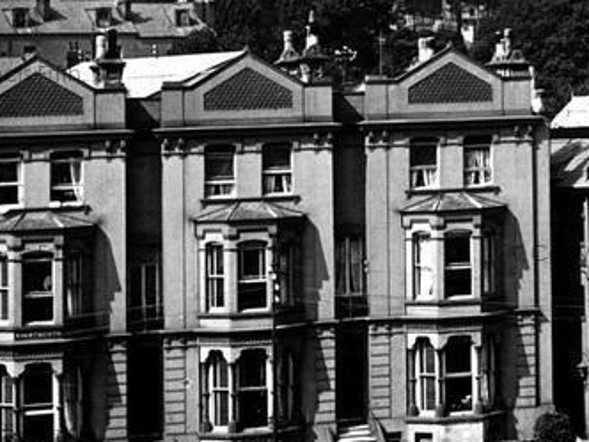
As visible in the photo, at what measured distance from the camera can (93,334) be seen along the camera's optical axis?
1927 inches

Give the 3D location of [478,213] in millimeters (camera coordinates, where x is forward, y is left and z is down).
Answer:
(50885, -6224, -240)

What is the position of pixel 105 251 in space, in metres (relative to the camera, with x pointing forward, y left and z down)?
(49.50, 6.23, 1.00)

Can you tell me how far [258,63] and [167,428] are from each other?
494 inches

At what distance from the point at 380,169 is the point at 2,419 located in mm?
15144

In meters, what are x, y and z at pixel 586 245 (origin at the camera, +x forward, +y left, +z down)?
(53.08, -10.32, 0.88)

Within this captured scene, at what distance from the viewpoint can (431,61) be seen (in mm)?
51627

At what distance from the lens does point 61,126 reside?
49.1m

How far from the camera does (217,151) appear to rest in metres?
50.2

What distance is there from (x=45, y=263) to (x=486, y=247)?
14956mm

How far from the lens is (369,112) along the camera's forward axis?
51465 mm

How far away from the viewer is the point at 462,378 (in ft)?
168

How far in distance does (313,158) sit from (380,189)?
8.52 ft

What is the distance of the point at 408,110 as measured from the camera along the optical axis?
51.6 meters

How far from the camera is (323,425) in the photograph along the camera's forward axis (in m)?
50.7

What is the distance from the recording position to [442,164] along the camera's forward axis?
51.7 meters

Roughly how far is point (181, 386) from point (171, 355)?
41.9 inches

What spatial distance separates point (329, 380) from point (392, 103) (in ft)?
31.9
